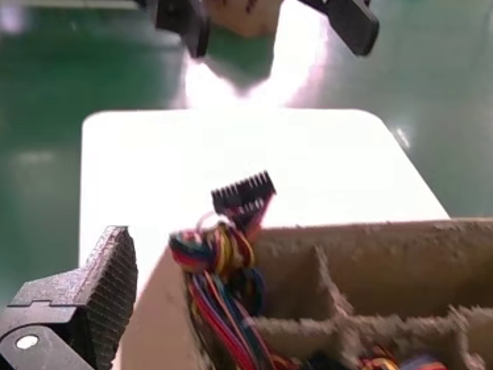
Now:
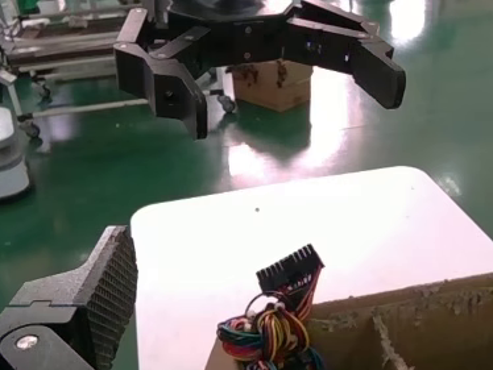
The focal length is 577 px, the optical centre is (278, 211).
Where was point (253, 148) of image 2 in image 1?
[212, 70]
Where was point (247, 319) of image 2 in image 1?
[198, 233]
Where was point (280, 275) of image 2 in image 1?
[234, 197]
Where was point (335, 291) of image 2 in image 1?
[281, 216]
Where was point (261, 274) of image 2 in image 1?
[216, 194]
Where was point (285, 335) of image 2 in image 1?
[232, 253]
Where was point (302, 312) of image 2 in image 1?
[251, 234]
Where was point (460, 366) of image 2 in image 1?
[388, 300]
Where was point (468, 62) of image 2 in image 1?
[438, 17]
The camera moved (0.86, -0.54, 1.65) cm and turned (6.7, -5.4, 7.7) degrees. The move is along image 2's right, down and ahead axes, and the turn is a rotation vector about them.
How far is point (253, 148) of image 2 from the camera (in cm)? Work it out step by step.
In image 1: (212, 70)
Lens distortion: small
Corrected for the turn = (212, 70) rotated by (-6.7, 5.4, -7.7) degrees = (254, 147)
Parallax in x = 254 - 253 = 1 px, too small to triangulate
Estimated depth ≈ 266.9 cm
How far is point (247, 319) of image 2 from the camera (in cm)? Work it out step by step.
In image 1: (198, 233)
Lens distortion: small
Corrected for the turn = (198, 233) rotated by (-6.7, 5.4, -7.7) degrees = (260, 308)
Parallax in x = 260 - 247 = 13 px
Pixels from centre = 260 - 278 = -18 px
Depth = (focal length × move right - pixels from centre × move ahead) / parallax = (577 × 0.86 - (-18) × 1.65) / 13 = (496.22 - (-29.7)) / 13 = 525.92 / 13 = 40.5 cm
